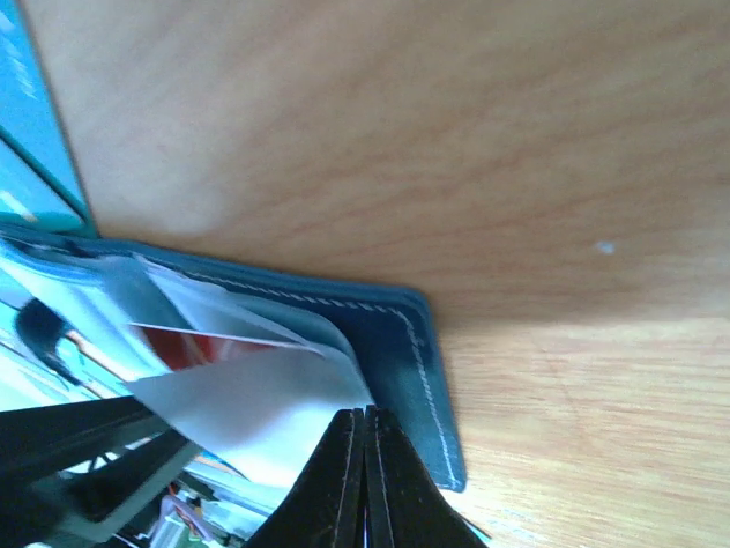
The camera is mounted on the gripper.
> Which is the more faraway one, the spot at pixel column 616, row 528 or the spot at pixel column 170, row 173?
the spot at pixel column 616, row 528
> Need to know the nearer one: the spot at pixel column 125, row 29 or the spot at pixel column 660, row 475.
the spot at pixel column 125, row 29
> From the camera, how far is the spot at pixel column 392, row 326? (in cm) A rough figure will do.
9 centimetres
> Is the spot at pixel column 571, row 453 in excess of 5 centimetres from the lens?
yep
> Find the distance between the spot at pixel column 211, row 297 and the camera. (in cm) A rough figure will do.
10 centimetres
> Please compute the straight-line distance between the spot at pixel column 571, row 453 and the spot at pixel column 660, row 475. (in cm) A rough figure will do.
2 centimetres
